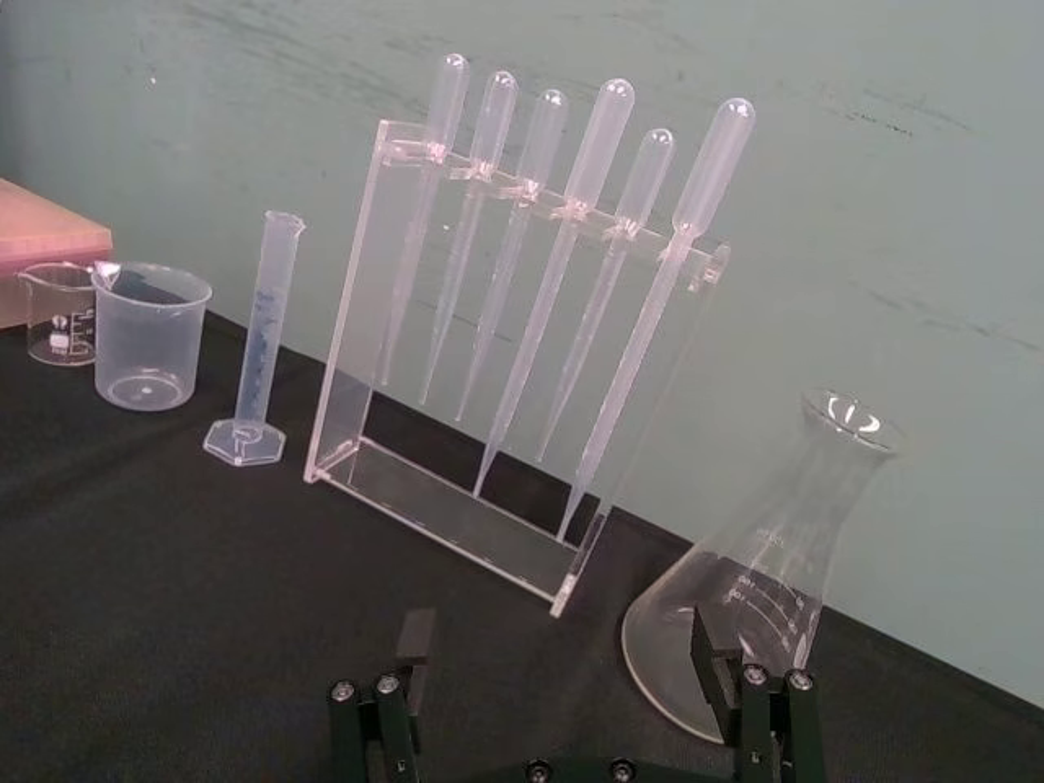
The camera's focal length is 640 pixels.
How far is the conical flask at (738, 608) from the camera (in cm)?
27.3
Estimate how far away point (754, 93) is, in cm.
53.6
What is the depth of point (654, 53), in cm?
55.7
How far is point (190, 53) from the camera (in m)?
0.71
